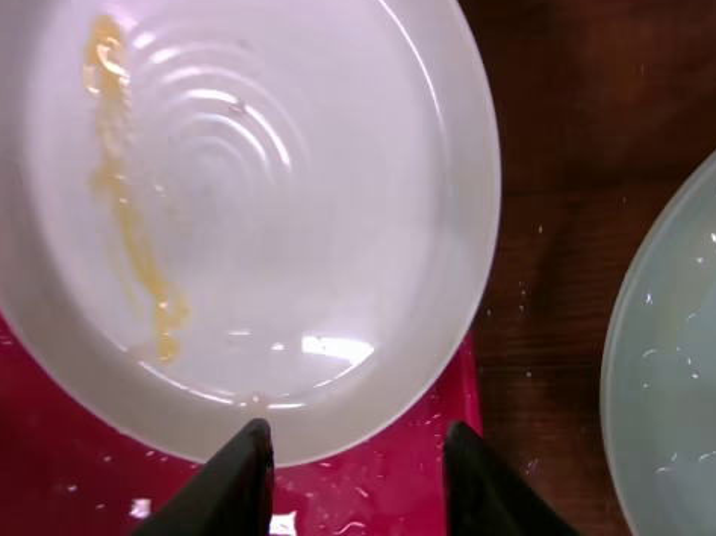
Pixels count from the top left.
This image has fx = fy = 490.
Query: How far forward, along the gripper's axis, is the red tray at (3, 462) from the tips of the jaws? No need to be exact.
Result: 3 inches
Query: What side-to-side motion aligns the claw with the red tray? No need to be exact.
Result: Left by 6 inches
